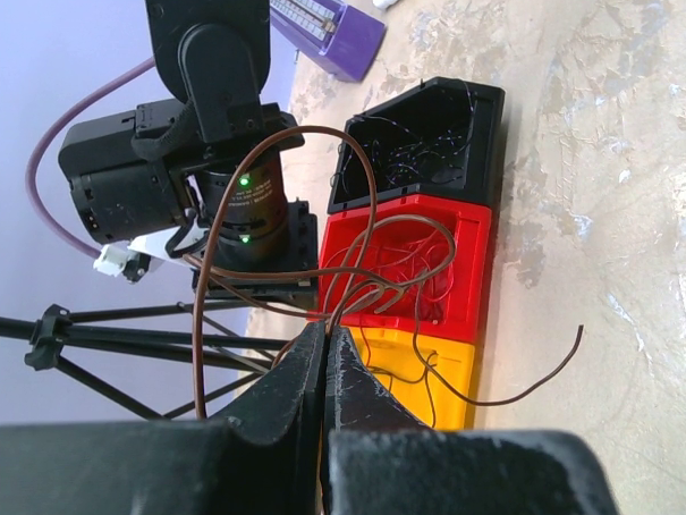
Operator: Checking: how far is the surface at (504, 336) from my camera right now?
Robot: 37.2 cm.
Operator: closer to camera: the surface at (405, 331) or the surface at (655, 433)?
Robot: The surface at (655, 433).
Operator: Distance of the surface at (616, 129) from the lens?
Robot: 34.6 cm.
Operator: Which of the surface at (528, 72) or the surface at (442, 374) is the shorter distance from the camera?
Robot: The surface at (442, 374).
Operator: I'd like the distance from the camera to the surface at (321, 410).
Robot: 8.2 cm.
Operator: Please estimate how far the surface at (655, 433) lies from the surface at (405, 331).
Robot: 18.1 cm.
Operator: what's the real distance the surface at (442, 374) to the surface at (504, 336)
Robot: 6.4 cm.
